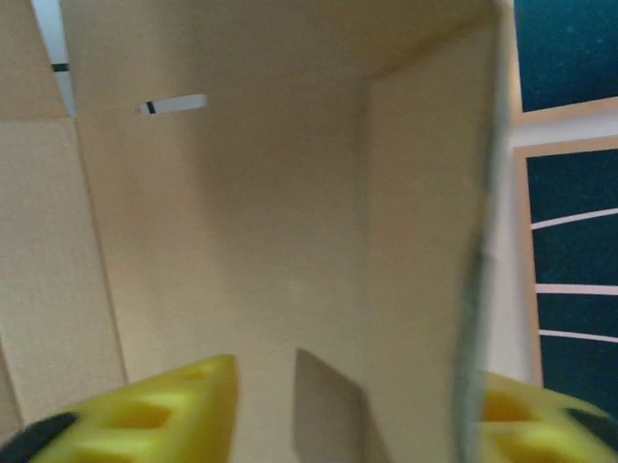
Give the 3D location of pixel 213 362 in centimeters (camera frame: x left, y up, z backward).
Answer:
(2.1, -2.8, -8.5)

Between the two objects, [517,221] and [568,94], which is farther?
[517,221]

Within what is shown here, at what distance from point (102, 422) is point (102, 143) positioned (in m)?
0.13

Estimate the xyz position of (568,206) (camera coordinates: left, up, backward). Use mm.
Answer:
(-250, 28, -363)

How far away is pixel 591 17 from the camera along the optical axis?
0.30 m

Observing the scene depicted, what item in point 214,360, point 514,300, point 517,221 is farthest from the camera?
point 514,300

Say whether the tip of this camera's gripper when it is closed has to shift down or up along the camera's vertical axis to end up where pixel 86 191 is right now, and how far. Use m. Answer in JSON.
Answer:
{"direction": "up", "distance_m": 0.054}

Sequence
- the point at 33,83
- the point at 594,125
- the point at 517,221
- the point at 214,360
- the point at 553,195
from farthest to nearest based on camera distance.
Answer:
the point at 517,221, the point at 553,195, the point at 594,125, the point at 33,83, the point at 214,360

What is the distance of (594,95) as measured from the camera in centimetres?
32.1

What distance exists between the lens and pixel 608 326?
0.38m

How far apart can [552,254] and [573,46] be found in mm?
194

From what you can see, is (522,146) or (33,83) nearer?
(33,83)

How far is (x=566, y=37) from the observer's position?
31.9 centimetres

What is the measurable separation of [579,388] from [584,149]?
10.44 inches

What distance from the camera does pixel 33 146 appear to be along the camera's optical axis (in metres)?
0.16

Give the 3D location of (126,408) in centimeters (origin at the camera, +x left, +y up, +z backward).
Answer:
(3.4, -3.2, -7.0)

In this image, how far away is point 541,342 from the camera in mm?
431

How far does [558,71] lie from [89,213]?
381 mm

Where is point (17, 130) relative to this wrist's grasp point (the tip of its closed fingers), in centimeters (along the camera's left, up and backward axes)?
(12.2, 7.8, -6.3)

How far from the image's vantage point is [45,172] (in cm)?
16.0

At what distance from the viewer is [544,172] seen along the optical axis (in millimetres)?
366

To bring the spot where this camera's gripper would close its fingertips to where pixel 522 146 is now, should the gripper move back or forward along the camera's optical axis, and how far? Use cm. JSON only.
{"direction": "forward", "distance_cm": 27.8}

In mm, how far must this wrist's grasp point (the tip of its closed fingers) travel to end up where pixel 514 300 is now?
415

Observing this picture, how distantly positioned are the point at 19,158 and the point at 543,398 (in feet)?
0.64

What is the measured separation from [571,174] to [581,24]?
12.5 cm

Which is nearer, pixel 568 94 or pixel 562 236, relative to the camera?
pixel 568 94

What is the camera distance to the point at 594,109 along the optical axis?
0.32 metres
